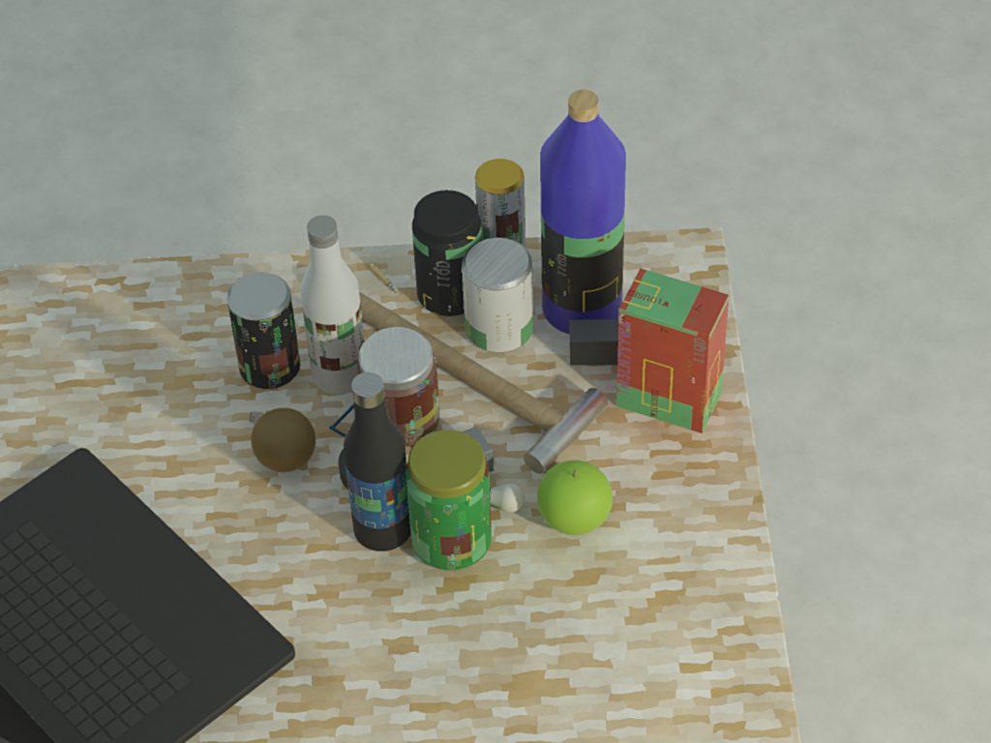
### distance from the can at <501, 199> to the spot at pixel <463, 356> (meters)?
Roughly 0.17 metres in a straight line.

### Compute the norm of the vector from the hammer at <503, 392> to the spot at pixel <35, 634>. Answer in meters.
roughly 0.54 metres

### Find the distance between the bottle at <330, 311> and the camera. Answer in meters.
I'd say 2.39 metres.

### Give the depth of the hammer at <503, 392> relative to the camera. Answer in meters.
Around 2.46 metres.

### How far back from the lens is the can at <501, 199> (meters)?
Somewhere near 2.50 metres.

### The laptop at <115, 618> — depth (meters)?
Around 2.30 metres.

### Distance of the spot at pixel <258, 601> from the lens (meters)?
2.33 metres from the camera.

